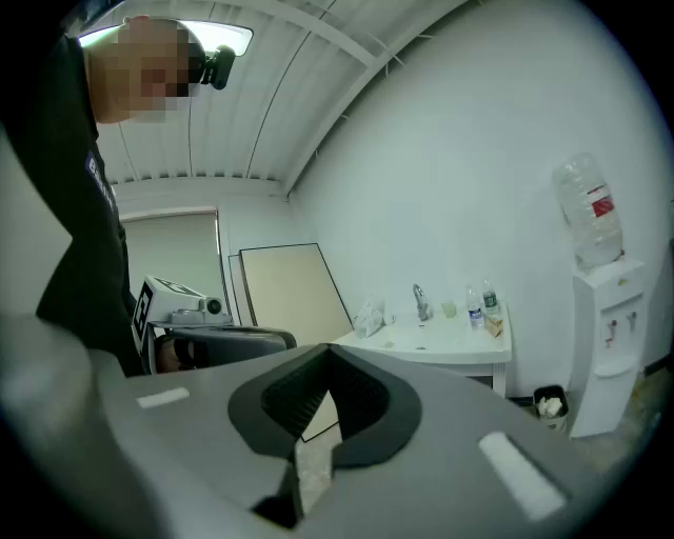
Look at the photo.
[request] How much distance separates the camera from pixel (x=449, y=231) (m)?
[reply] Pixel (x=449, y=231) appears at a camera distance of 0.84 m.
[request] How much distance separates the camera from pixel (x=243, y=266) (m)?
[reply] Pixel (x=243, y=266) appears at a camera distance of 1.36 m.
[request] How much distance separates the camera from pixel (x=441, y=316) (m)?
[reply] Pixel (x=441, y=316) appears at a camera distance of 0.88 m.
[request] How much distance separates the camera from pixel (x=322, y=160) (m)?
[reply] Pixel (x=322, y=160) appears at a camera distance of 1.66 m.
[request] How much distance separates the camera from pixel (x=353, y=219) (m)?
[reply] Pixel (x=353, y=219) appears at a camera distance of 1.44 m.
[request] How much distance separates the camera from pixel (x=293, y=263) (m)?
[reply] Pixel (x=293, y=263) appears at a camera distance of 1.63 m.
[request] Pixel (x=441, y=316) and pixel (x=293, y=263): distance (m)?
[reply] The vector from pixel (x=441, y=316) to pixel (x=293, y=263) has a length of 1.39 m.
